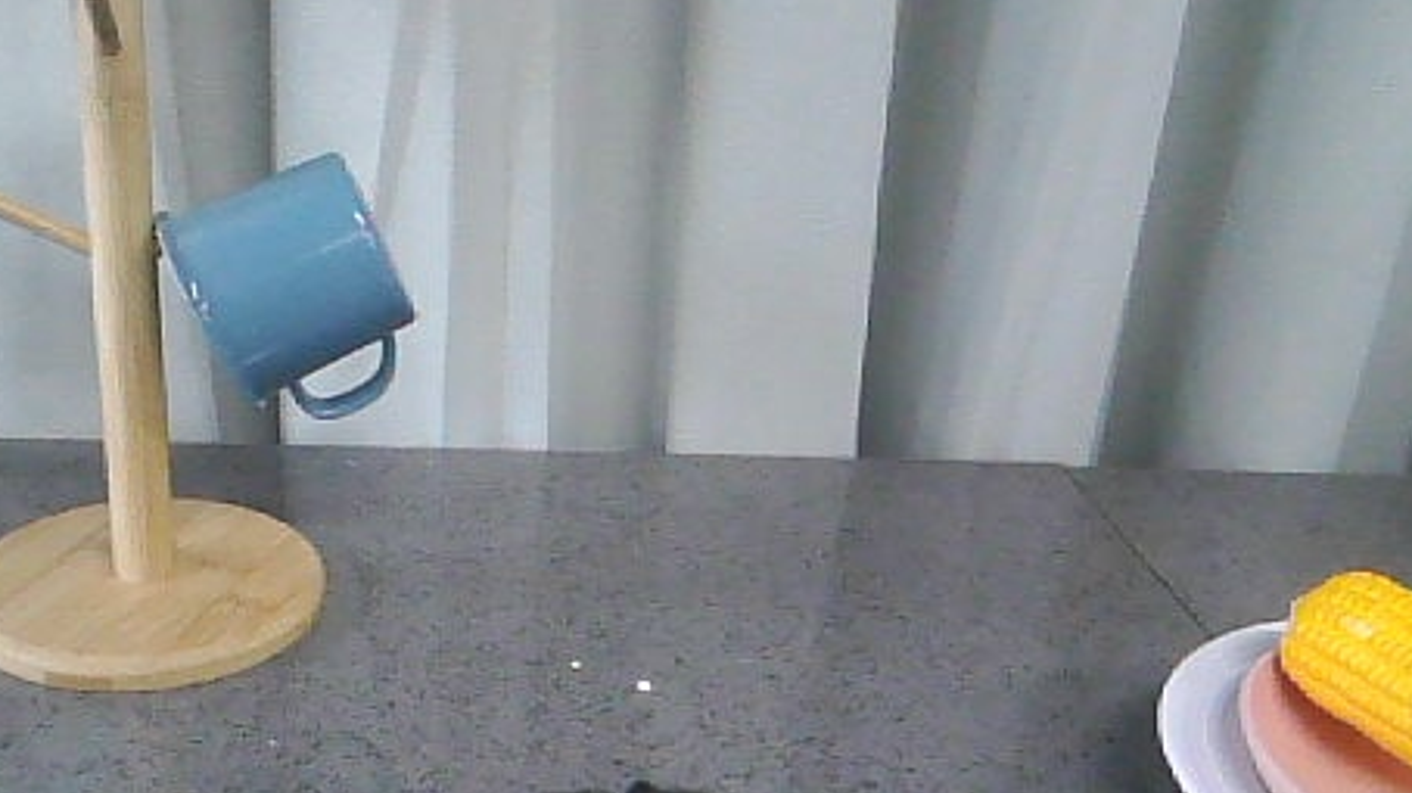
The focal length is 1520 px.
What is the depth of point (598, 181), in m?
0.697
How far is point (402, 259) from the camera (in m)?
0.693
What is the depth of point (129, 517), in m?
0.564
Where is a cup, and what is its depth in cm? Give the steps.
Position in the image: (284, 265)
Edge pixels: (211, 334), (387, 255)
Apparent span = sqrt((387 - 211)^2 + (334 - 255)^2) = 193 px
Physical span: about 6.4 cm
Depth = focal length * physical span / apparent span = 1520 * 6.4 / 193 = 50.4 cm
